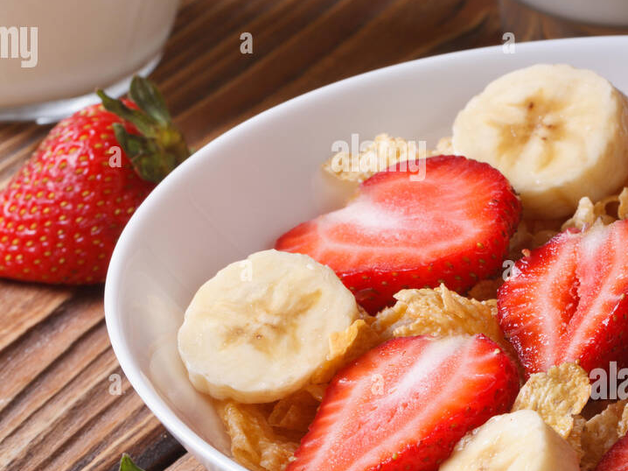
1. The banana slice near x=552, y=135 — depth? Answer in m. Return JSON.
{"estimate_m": 0.355}
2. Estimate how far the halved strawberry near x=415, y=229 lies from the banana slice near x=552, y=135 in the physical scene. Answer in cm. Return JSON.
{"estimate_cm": 3.2}
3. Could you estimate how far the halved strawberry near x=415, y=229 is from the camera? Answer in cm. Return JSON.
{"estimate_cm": 34.1}
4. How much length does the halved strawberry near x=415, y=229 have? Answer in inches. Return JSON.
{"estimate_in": 1.6}
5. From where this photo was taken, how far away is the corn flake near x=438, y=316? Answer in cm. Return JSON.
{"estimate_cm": 32.0}
